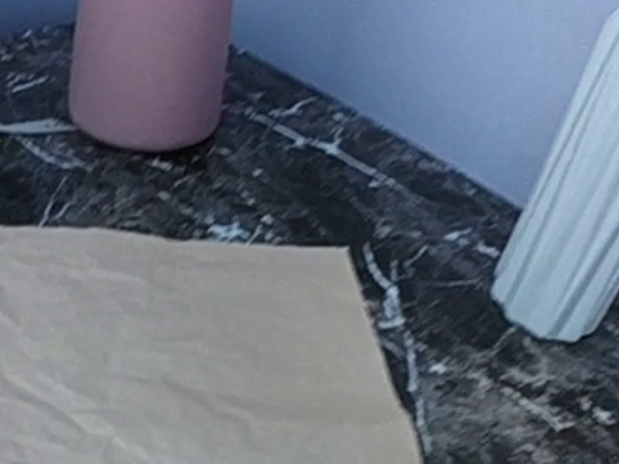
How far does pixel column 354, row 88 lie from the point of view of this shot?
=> 65.1cm.
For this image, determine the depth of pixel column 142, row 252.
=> Estimated at 38.1cm.
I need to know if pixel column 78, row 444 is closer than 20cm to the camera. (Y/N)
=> N
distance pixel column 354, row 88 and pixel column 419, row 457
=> That's roughly 43.4cm.
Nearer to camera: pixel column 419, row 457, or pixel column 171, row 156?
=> The closer one is pixel column 419, row 457.
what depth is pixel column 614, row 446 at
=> Estimated at 33.5cm.
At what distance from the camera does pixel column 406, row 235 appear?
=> 46.2cm from the camera.
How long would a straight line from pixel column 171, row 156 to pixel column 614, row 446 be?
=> Around 36.6cm.
